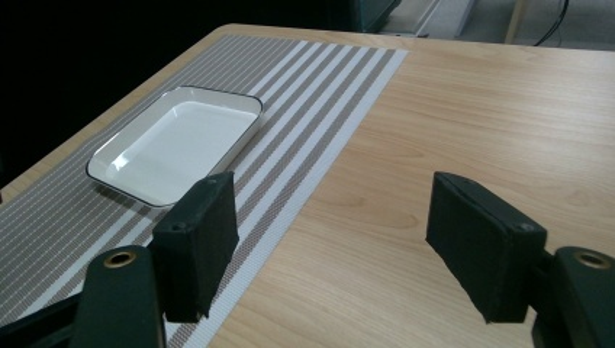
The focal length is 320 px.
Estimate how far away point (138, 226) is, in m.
0.272
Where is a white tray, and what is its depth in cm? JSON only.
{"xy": [177, 145], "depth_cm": 33.6}
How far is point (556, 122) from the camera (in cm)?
25.4
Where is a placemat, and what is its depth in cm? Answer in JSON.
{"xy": [316, 81], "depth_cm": 36.2}
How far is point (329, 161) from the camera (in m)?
0.276
